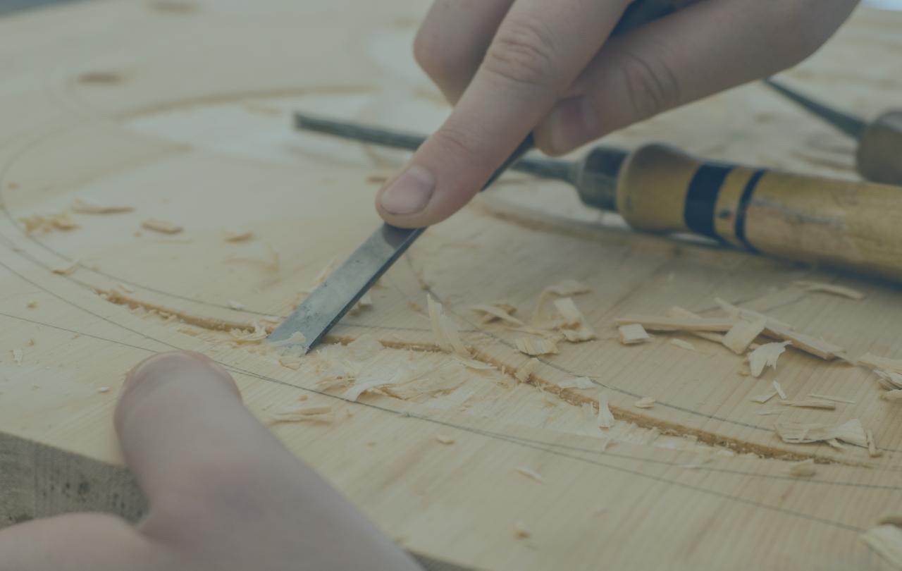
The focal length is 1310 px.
The straight-line distance between the point at (213, 464) and the curled wood shaving at pixel (676, 323) is 14.2 cm.
Along the optical axis, the point at (340, 241) is offset behind the point at (213, 464) by 13.6 cm.
The metal blade at pixel (357, 277) lies at roughly 36.2 cm from the camera.
By my estimate, the curled wood shaving at pixel (676, 323) is 36.1 cm from the camera.
The point at (785, 418) lies at roughly 32.6 cm from the camera.
The depth at the point at (867, 476) is 30.7 cm.
